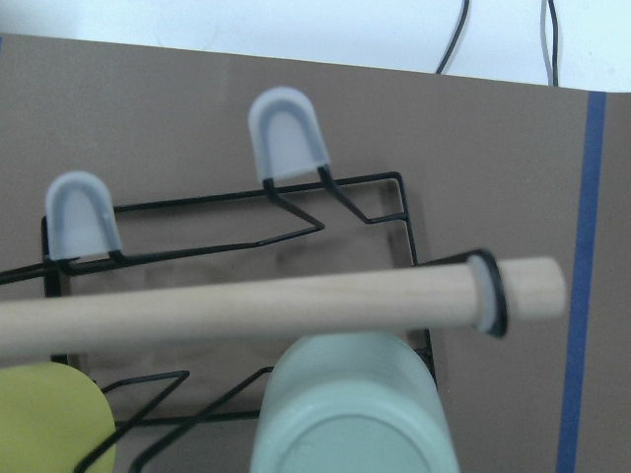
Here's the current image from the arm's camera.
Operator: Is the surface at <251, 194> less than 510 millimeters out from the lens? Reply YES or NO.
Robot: YES
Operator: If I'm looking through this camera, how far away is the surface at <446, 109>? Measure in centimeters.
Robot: 28.7 centimeters
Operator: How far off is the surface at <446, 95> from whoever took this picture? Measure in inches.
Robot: 11.3 inches
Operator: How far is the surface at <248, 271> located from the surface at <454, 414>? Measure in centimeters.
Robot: 15.0 centimeters
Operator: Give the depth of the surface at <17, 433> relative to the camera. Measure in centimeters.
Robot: 15.5 centimeters
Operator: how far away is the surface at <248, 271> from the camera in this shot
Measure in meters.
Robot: 0.288 meters
